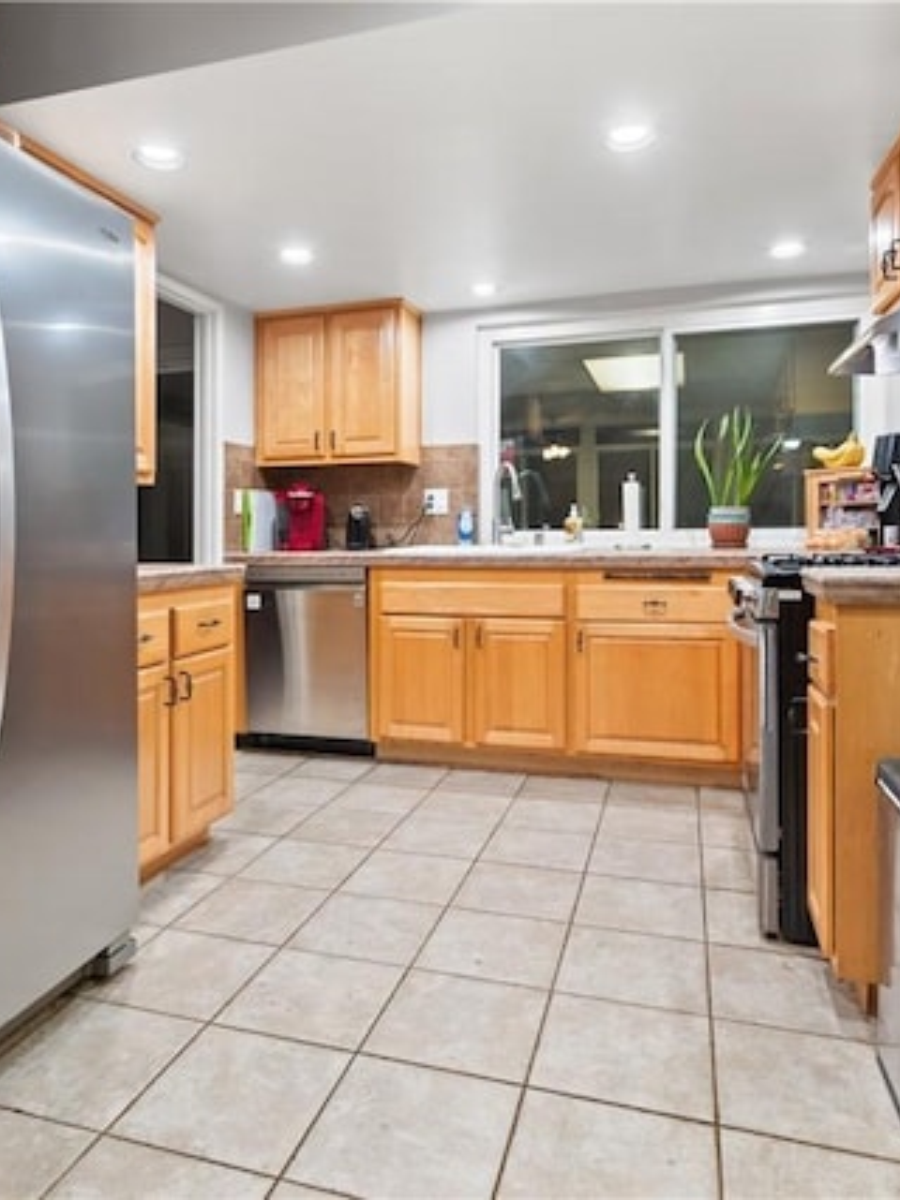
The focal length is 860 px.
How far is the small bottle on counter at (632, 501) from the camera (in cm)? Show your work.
Endpoints: (632, 472), (631, 532)
Real size ≈ 28.5 cm
Size in the image = √((632 - 631)² + (532 - 472)²) = 60 px
Distance = focal length · real size / size in the image = 860 · 28.5 / 60 = 408.5 cm
